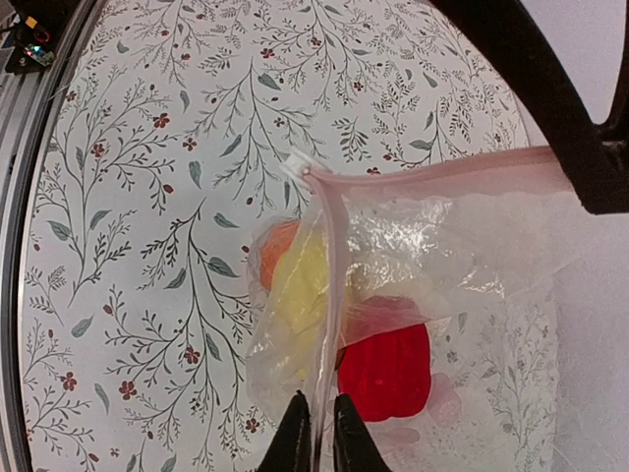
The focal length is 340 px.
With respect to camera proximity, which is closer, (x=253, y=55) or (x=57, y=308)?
(x=57, y=308)

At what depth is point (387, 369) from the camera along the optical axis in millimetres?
207

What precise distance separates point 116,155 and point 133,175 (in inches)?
1.26

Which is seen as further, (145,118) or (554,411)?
(554,411)

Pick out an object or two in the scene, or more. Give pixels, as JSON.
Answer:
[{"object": "narrow pinkish zipper strip", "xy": [442, 167]}]

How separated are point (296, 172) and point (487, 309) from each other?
0.961 feet

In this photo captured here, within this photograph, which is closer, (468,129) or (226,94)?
(226,94)

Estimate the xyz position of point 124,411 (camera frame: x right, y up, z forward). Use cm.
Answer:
(-17.9, -16.6, 24.8)

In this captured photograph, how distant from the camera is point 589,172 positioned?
5.3 cm

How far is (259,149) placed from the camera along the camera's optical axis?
0.349 metres

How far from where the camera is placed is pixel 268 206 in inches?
13.27

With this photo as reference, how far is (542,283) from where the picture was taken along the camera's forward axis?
0.427m

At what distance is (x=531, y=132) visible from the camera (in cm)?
49.6

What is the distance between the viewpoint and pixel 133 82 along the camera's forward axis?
32.6 cm

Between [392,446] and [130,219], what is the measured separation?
361 millimetres

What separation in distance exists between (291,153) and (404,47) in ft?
0.941

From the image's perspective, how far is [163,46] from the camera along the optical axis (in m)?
0.348

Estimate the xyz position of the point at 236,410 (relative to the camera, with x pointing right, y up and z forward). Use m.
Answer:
(-0.075, -0.166, 0.279)
